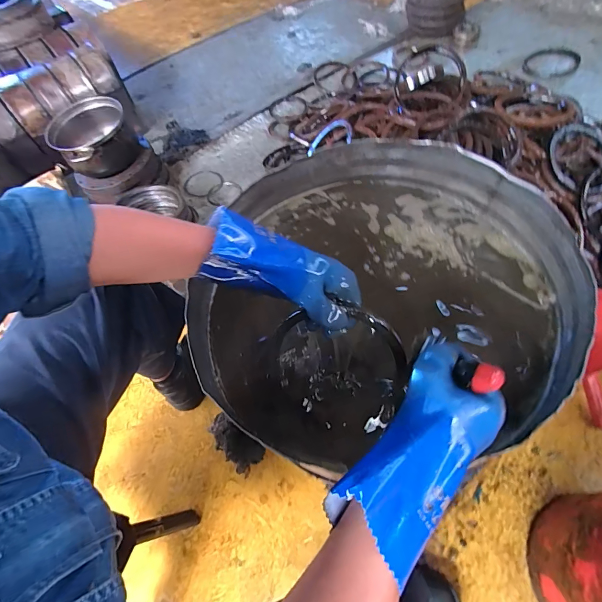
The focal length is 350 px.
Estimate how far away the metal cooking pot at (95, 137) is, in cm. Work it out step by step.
Endpoints: (52, 149), (122, 105)
Actual span ≈ 24.9 cm
Span in pixels = √((122 - 52)² + (149 - 105)²) = 83 px
Distance from the camera = focal length × actual span / span in pixels = 350 × 24.9 / 83 = 105.0 cm
